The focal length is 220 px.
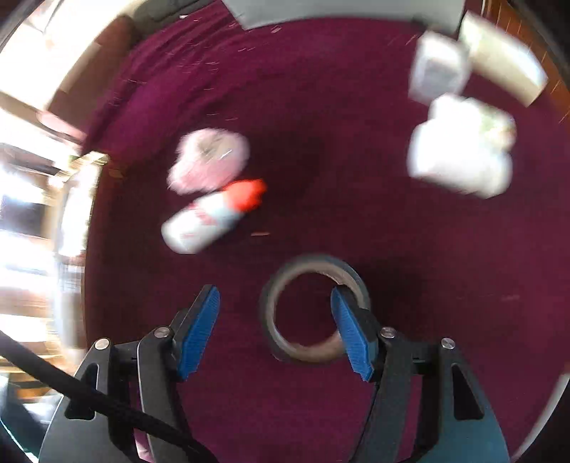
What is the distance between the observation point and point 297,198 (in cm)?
13.7

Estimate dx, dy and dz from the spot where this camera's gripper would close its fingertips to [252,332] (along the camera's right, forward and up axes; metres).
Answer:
(-0.017, 0.004, -0.026)

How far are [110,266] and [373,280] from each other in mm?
253

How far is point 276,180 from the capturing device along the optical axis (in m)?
0.14

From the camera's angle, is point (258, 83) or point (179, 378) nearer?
point (179, 378)

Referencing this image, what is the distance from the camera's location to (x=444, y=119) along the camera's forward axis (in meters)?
0.09

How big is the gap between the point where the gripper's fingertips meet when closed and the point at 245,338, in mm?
39

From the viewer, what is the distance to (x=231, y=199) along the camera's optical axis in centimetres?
13.0

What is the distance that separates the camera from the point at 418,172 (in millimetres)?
112

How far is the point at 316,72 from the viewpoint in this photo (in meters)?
0.15

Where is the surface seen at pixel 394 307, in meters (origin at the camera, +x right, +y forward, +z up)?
(0.068, 0.109, -0.041)

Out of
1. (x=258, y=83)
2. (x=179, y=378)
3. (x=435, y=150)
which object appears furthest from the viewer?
(x=258, y=83)

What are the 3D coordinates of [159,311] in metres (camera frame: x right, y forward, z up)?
(-0.099, 0.161, -0.064)

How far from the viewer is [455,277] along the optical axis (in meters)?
0.10

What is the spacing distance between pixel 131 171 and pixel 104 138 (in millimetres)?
162

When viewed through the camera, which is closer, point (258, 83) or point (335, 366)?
point (335, 366)

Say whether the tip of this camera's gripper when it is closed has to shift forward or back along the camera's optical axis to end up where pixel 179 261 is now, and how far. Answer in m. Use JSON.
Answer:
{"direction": "forward", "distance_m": 0.031}

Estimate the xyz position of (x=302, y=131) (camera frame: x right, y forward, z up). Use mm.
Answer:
(19, 143, 75)

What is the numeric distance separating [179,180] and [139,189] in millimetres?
93

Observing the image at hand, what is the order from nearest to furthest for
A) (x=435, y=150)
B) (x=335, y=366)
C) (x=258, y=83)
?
1. (x=435, y=150)
2. (x=335, y=366)
3. (x=258, y=83)

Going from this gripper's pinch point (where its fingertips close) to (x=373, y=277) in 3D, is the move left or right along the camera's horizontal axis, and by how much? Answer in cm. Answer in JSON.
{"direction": "right", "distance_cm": 5.5}

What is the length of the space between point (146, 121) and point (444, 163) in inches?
11.90

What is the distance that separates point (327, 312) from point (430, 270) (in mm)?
67

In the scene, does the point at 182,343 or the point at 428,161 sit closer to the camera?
the point at 182,343

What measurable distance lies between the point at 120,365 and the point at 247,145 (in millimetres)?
159

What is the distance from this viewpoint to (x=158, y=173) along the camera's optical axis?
185 mm

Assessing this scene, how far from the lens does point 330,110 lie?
0.14m
